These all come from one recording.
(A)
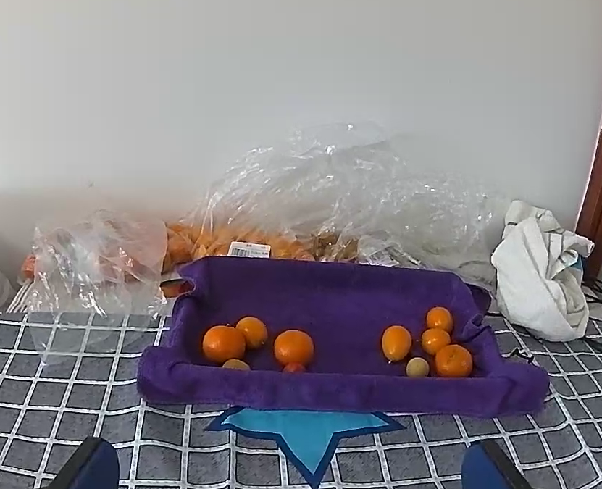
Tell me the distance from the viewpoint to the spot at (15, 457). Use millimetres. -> 296 mm.
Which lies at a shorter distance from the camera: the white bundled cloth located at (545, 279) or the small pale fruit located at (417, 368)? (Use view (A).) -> The small pale fruit.
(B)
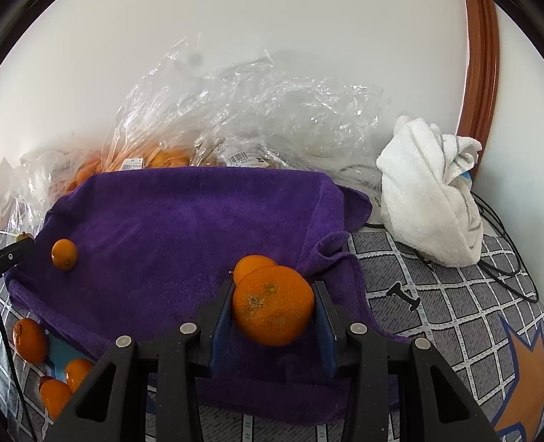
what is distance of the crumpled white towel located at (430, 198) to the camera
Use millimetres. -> 161 mm.
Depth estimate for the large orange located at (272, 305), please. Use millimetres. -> 90 mm.
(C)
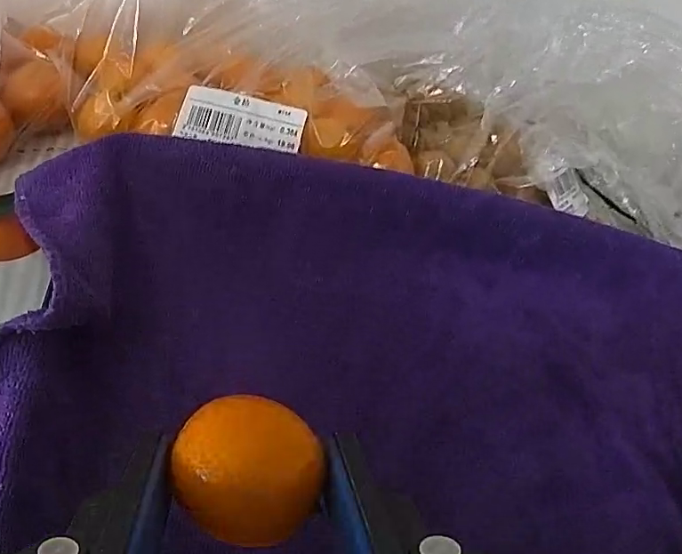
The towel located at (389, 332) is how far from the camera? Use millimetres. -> 213 mm.
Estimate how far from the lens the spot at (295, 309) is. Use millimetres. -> 206 mm.
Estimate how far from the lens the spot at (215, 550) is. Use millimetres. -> 141 mm.
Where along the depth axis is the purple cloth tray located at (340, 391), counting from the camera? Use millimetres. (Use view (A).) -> 384 mm.
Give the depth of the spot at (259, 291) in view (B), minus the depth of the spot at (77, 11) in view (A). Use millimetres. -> -426 mm.
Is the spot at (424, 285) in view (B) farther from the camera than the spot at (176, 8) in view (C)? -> Nope.
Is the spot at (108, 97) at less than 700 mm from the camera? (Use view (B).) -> Yep.
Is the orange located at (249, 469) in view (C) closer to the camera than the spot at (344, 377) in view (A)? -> Yep.
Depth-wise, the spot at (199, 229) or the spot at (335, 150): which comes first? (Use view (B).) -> The spot at (199, 229).
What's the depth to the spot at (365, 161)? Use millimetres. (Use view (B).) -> 299 mm.
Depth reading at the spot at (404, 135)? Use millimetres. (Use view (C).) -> 281 mm.
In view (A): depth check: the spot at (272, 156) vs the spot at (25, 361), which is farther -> The spot at (272, 156).
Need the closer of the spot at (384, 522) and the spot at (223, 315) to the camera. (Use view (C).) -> The spot at (384, 522).
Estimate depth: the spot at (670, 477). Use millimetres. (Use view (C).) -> 207 mm.
